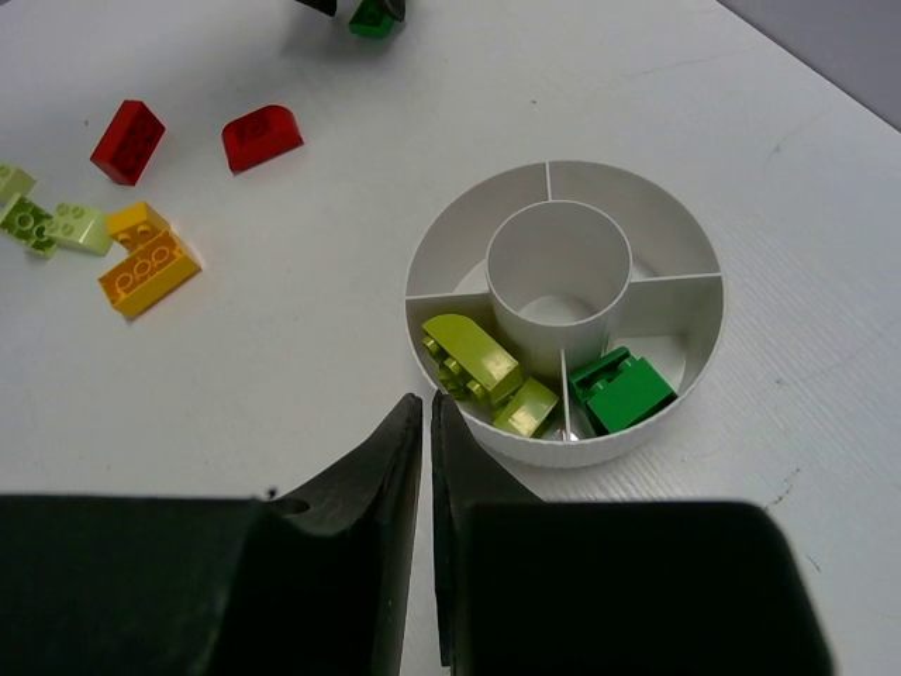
For avoiding the green square brick at column 76, row 226, which lateral direction is correct for the gripper?
Answer:
Right
If the central cup at column 558, row 266 were picked up and set down at the green square brick at column 76, row 226, which way would it have moved across the image: left or right?
Answer:
Left
Is the central cup at column 558, row 266 farther from the camera than the green square brick at column 76, row 226? Answer farther if so, closer if not.
Answer:
Closer
